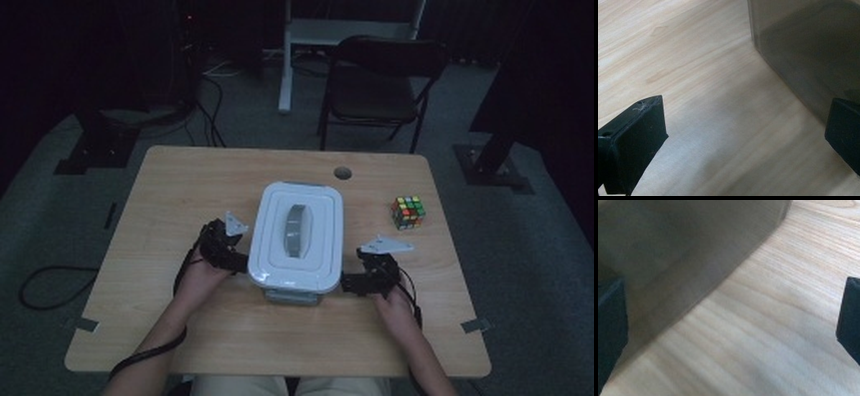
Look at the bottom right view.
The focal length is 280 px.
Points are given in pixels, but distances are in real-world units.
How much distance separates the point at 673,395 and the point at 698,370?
16mm

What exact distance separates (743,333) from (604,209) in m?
0.098

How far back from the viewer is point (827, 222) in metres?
0.192

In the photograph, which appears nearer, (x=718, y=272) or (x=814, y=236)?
(x=718, y=272)

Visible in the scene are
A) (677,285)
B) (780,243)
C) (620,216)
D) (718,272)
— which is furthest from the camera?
(780,243)

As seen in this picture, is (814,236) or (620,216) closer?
(620,216)

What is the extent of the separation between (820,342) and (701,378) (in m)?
0.062

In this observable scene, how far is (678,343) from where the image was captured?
0.489 ft

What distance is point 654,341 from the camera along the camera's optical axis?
15.0 centimetres

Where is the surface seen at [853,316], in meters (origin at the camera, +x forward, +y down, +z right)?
(0.094, 0.006, 0.040)

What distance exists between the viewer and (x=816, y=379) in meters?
0.138

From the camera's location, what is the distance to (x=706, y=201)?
4.08 inches

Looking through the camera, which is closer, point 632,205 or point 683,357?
point 632,205

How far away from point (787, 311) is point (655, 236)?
0.090 m

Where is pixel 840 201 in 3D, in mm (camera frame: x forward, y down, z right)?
(202, -68, 78)

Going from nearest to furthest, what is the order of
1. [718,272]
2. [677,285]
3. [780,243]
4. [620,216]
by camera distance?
[620,216], [677,285], [718,272], [780,243]

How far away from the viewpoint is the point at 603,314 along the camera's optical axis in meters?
0.075

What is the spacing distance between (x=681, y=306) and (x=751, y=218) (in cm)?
6.2

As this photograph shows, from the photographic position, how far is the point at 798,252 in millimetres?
179

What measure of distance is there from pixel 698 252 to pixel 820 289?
0.077m

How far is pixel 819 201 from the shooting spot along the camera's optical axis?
20.3cm

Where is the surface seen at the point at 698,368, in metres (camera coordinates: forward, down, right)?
(0.142, 0.035, -0.016)

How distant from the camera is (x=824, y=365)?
0.141m
